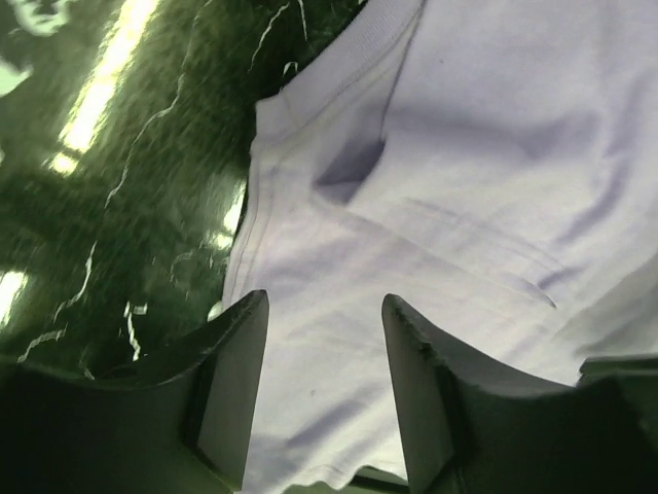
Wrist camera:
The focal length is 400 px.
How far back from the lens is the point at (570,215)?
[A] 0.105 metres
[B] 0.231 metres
B
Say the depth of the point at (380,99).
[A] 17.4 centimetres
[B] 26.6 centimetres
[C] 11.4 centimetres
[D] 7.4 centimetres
A
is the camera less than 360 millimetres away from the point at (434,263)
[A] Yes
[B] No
A
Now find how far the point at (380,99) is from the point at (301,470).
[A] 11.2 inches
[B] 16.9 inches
A
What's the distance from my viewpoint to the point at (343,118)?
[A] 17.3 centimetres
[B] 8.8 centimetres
A
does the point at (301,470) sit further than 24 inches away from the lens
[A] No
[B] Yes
A
